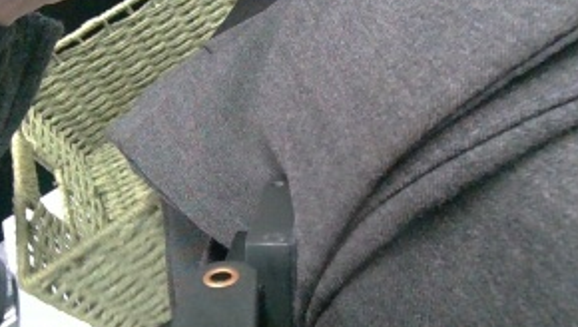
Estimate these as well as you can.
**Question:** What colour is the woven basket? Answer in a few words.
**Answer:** Light olive green

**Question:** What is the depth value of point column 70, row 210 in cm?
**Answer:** 35.8 centimetres

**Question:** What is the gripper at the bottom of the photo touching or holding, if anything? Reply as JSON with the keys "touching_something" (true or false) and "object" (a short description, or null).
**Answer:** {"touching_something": true, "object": "dark grey fabric"}

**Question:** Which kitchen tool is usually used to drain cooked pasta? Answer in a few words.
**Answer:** A colander

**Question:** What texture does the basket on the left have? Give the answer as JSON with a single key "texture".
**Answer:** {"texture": "woven"}

